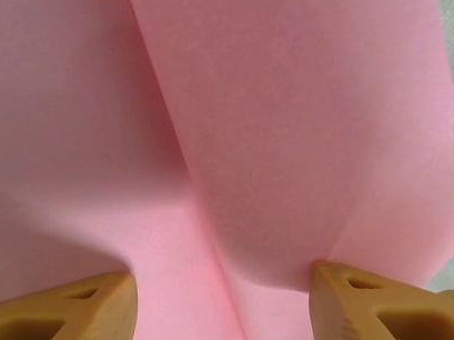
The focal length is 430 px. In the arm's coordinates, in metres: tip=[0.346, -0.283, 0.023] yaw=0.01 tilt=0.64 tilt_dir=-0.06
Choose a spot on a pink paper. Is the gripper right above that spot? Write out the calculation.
Pink paper: pixel (24, 171)
Going straight down, the gripper lands at: (192, 258)
Gap right in the image ≈ -0.030 m
Gap up in the image ≈ 0.035 m
Image right, in the arm's axes = (cos(yaw), sin(yaw)) = (cos(0.01), sin(0.01)) = (1.000, 0.010)
Image up, in the arm's axes = (-sin(yaw), cos(yaw)) = (-0.010, 1.000)
Move = gap right × image right + gap up × image up = -0.030 × (1.000, 0.010) + 0.035 × (-0.010, 1.000) = (-0.030, 0.035) m
New position = tip + move = (0.346, -0.283) + (-0.030, 0.035) = (0.316, -0.248) m
Length of the move = √((-0.030)² + 0.035²) = 0.046 m
Lined up (within 0.02 m)? 0.046 ≥ 0.02, so no
